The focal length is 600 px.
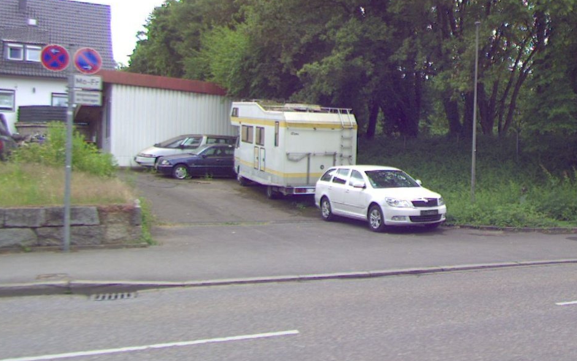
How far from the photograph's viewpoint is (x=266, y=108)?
63.9 ft

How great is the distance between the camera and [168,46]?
58.1 meters

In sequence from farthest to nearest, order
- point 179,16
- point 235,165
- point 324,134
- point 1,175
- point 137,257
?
point 179,16 > point 235,165 > point 324,134 > point 1,175 > point 137,257

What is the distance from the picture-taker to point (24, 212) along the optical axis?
10741 millimetres

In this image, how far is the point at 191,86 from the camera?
30.0 metres

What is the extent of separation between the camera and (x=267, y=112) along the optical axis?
63.8ft

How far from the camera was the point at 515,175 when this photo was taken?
17643 mm

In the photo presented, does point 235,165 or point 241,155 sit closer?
point 241,155

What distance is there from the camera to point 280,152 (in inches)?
719

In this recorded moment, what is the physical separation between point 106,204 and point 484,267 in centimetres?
659

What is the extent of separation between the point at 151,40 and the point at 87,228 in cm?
5479

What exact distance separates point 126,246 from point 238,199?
26.9ft

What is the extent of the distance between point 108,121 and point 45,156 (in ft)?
45.1

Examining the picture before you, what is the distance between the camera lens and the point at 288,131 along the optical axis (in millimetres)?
18279

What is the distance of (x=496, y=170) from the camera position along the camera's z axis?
18.3 m

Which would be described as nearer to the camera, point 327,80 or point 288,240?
point 288,240

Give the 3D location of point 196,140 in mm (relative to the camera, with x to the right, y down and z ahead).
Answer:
(-3907, -1721, 27947)

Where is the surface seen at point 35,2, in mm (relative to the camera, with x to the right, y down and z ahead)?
(-17741, -12362, 47494)

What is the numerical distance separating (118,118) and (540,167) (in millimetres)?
18954

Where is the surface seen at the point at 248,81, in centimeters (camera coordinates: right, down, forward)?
(-167, -418, 2742)

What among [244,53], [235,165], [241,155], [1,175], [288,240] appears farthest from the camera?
[244,53]

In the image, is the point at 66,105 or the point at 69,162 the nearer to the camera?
the point at 69,162

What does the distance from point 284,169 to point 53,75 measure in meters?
31.2
